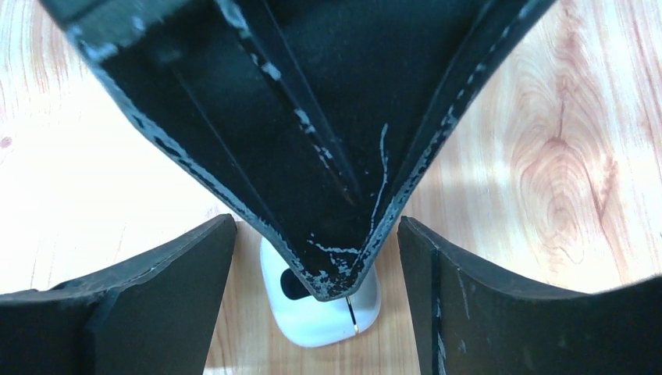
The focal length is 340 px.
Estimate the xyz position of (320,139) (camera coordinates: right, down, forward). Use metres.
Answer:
(-0.001, -0.009, 0.065)

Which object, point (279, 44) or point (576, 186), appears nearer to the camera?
point (279, 44)

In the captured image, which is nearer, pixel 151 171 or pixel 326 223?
pixel 326 223

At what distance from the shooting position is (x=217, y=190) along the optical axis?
7.0cm

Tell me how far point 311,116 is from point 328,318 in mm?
91

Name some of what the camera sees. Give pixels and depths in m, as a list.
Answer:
- charging case [312, 323]: 0.127 m

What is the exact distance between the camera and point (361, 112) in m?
0.06

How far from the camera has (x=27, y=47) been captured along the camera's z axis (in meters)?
0.17

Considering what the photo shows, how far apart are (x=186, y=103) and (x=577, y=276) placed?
0.18 m

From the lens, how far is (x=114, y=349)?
0.07m

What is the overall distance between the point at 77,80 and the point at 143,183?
64mm

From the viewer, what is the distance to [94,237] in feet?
0.49

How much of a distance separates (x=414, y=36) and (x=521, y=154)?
0.14 metres

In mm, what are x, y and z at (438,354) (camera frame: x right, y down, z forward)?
(31, 48, 94)

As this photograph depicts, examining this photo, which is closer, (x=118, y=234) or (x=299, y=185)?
(x=299, y=185)

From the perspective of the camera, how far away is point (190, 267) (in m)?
0.10

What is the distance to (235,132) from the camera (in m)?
0.06

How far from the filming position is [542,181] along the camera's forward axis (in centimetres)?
16.6
